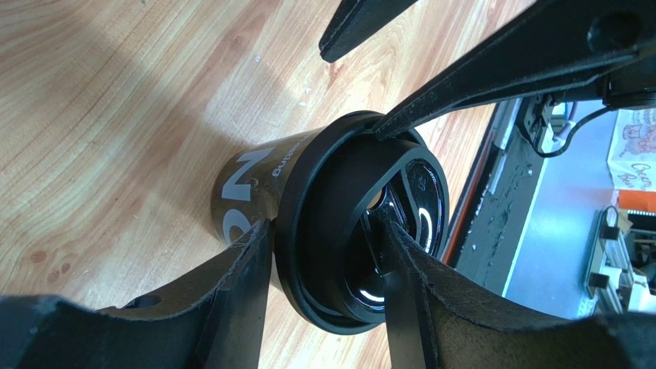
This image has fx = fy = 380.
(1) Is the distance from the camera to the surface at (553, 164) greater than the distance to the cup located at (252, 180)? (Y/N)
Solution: Y.
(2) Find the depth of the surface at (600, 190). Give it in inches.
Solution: Around 29.8 in.
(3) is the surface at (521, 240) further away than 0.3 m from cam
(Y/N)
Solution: Y.
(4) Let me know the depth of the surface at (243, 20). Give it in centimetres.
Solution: Around 21.3 cm.
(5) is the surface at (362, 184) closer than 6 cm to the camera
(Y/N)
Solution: N.
